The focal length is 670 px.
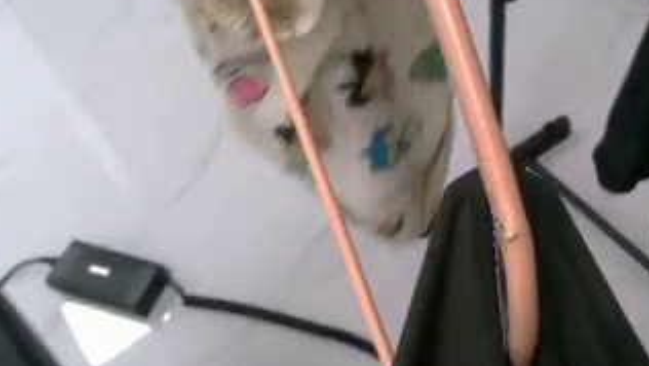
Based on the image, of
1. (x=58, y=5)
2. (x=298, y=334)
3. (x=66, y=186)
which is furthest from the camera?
(x=58, y=5)

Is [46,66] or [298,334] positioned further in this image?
[46,66]

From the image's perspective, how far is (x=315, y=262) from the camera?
130.6 centimetres

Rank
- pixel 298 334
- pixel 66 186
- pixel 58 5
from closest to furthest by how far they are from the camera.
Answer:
pixel 298 334
pixel 66 186
pixel 58 5

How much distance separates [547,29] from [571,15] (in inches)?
3.06

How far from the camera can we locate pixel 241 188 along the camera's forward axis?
4.738 feet

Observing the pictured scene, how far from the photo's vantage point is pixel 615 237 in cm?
118.8

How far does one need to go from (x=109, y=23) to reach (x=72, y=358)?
2.970 ft

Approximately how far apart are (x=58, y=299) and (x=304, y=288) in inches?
19.04

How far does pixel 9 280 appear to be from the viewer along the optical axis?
1.423 m

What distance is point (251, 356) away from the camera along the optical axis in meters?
1.218

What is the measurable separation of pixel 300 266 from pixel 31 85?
0.882 m

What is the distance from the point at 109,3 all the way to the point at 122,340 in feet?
3.184

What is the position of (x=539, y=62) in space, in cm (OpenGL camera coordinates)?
(49.7, 28.1, -149.2)

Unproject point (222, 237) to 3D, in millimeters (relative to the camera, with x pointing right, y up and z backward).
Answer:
(-196, -109, -1381)

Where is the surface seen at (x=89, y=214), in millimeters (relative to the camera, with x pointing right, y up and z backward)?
(-479, -67, -1480)

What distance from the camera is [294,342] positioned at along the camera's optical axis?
1216 millimetres

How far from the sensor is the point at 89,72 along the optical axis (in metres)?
1.733

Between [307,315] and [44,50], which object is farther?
[44,50]

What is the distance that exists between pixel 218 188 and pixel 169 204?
0.105 metres

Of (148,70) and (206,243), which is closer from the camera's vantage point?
(206,243)

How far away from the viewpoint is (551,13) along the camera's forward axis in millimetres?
1571

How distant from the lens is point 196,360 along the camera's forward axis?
1238mm
